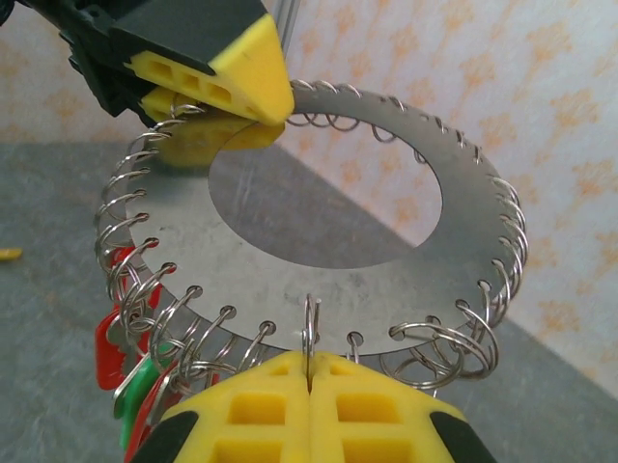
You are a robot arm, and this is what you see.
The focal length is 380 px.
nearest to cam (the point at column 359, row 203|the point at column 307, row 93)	The point at column 307, row 93
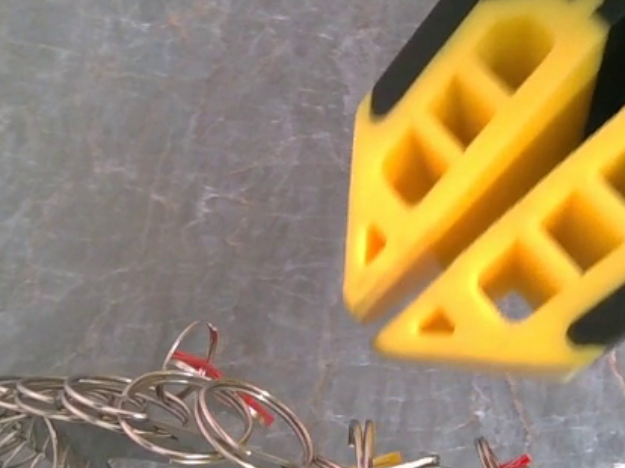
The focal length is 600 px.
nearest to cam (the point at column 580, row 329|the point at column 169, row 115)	The point at column 580, row 329
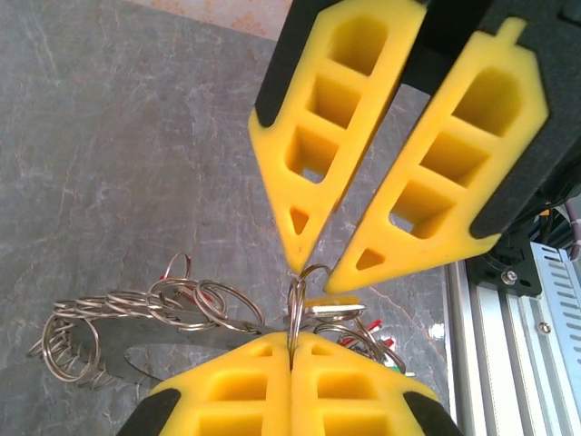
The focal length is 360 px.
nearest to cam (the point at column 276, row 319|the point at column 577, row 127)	The point at column 577, row 127
